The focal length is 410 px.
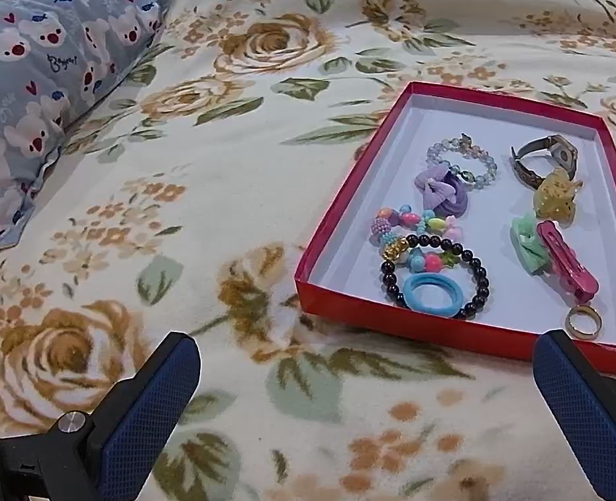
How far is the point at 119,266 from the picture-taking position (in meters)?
0.32

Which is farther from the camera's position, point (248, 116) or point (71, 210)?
point (248, 116)

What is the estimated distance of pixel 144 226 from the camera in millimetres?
354

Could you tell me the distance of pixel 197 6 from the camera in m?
0.59

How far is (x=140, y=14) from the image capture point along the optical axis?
58.8 cm

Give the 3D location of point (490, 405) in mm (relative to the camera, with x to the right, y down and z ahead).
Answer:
(83, 75, 168)

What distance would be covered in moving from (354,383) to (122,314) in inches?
7.47

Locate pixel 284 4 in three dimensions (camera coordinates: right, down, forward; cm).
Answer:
(-4.8, -37.9, 55.4)

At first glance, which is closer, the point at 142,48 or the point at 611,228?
the point at 611,228

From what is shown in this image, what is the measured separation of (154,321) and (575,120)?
0.43 meters

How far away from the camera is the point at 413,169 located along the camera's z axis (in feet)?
1.06

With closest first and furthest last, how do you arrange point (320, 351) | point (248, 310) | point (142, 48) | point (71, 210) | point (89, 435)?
1. point (89, 435)
2. point (320, 351)
3. point (248, 310)
4. point (71, 210)
5. point (142, 48)

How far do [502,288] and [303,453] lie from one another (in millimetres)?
152

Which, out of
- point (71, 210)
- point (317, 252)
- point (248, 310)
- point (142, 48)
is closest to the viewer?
point (317, 252)

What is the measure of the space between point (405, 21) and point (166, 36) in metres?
0.41

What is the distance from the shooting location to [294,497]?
0.501 feet

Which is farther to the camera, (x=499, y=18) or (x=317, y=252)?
(x=499, y=18)

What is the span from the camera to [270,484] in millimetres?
161

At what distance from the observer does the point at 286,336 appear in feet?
0.81

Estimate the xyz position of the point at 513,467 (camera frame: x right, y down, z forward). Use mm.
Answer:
(83, 95, 140)

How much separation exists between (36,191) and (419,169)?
465 mm

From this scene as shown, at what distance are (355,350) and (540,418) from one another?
4.11 inches

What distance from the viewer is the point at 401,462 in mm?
155
